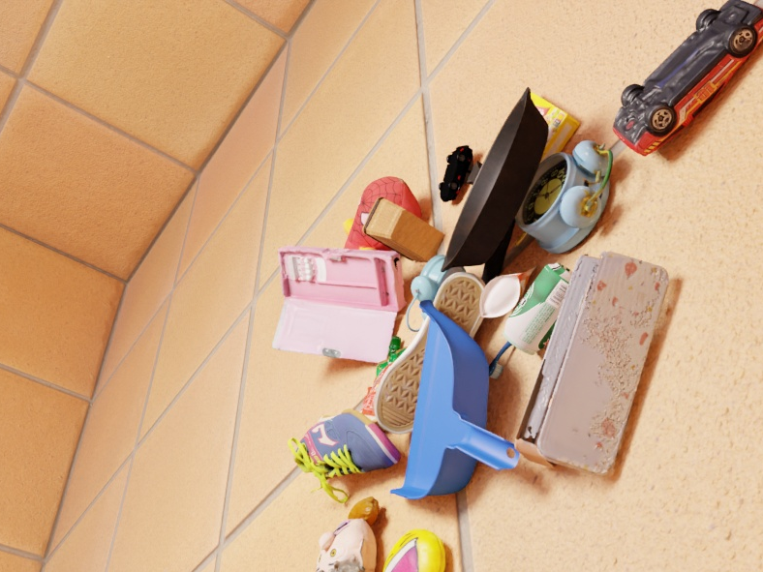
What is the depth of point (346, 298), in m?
1.37
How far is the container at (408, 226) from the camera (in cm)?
134.6
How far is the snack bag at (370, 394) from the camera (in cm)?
127.9
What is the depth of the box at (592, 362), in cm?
88.9
